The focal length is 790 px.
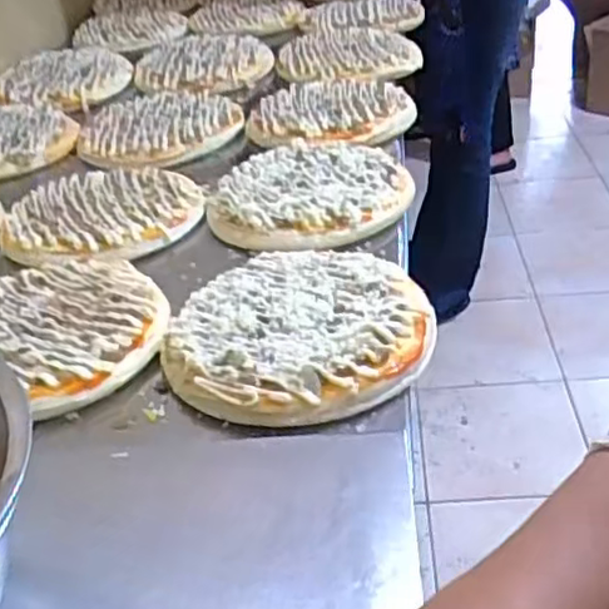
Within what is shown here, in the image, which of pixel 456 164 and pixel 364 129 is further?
pixel 456 164

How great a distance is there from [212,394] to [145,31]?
0.986 m

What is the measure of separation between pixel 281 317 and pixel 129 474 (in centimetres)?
17.7

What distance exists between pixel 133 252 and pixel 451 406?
0.935 metres

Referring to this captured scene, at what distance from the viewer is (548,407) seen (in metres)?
1.495

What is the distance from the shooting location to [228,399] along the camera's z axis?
20.87 inches

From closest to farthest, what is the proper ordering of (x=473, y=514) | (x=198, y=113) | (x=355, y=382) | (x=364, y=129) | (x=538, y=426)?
(x=355, y=382), (x=364, y=129), (x=198, y=113), (x=473, y=514), (x=538, y=426)

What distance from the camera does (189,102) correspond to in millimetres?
1016

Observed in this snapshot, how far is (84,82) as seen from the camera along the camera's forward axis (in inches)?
44.02

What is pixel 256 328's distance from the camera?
0.582 meters

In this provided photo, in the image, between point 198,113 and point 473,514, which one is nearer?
point 198,113

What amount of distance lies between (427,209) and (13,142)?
861 mm

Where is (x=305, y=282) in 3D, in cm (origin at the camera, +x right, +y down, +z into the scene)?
(0.1, -1.7, 62.8)

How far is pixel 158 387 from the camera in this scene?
58.0 cm

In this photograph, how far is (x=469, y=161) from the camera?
1.492 m

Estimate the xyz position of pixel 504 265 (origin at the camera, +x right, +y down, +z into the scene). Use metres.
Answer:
(0.476, -0.094, 1.872)

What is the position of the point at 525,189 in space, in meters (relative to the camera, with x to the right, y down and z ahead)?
(0.630, -0.326, 2.239)

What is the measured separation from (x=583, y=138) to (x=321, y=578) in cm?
232.3

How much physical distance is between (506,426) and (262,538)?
1.132m

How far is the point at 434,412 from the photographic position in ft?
4.940

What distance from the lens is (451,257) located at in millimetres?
1689

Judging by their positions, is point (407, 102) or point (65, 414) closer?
point (65, 414)

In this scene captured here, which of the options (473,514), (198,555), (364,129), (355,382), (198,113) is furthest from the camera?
(473,514)
